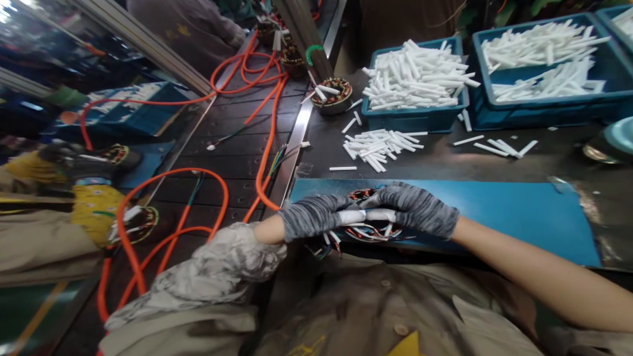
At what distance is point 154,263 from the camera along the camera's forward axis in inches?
20.34

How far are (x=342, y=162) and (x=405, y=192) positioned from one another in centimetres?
22.3

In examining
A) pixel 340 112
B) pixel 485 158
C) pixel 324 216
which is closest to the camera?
pixel 324 216

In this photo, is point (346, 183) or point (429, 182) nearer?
point (429, 182)

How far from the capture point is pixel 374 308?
23.2 centimetres

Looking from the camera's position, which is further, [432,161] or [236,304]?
[432,161]

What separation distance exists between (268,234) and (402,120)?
38.1cm

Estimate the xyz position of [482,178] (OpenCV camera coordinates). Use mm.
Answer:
(316, 2, 319)

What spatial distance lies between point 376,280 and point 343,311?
0.392 feet

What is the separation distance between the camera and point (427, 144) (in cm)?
38.9

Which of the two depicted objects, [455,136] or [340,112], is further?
[340,112]

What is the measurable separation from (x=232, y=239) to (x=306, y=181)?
25.2cm

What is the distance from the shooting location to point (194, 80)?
815 millimetres

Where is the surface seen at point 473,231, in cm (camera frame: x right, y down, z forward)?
(19.7, 8.9, 21.0)

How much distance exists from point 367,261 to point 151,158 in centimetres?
88.4

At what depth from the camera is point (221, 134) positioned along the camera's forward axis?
699mm

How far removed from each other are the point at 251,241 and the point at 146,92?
102.3 centimetres

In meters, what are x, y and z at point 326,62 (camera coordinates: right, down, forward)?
(0.031, -0.434, 0.540)

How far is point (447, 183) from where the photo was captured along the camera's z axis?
1.094 feet

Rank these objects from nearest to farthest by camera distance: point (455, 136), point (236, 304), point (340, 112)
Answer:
point (236, 304) < point (455, 136) < point (340, 112)

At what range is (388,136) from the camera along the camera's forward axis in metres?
0.42

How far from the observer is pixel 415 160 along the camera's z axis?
383mm

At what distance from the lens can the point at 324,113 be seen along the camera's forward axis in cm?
55.2
